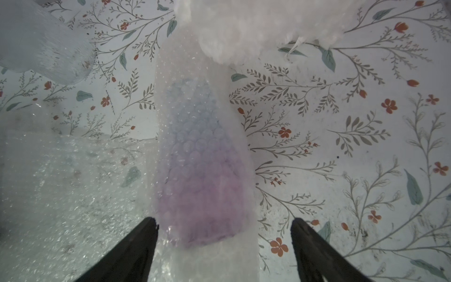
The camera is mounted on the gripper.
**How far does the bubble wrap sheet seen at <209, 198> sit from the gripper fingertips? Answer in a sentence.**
The bubble wrap sheet seen at <209, 198> sits 2.4 centimeters from the gripper's fingertips.

